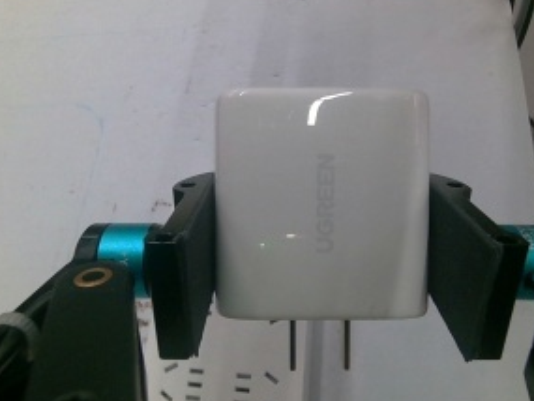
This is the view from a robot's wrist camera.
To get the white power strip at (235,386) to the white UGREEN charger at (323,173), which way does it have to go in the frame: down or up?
Up
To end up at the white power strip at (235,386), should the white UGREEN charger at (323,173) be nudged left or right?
Left
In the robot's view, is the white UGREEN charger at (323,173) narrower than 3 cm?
No
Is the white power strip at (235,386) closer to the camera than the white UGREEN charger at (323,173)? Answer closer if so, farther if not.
Farther
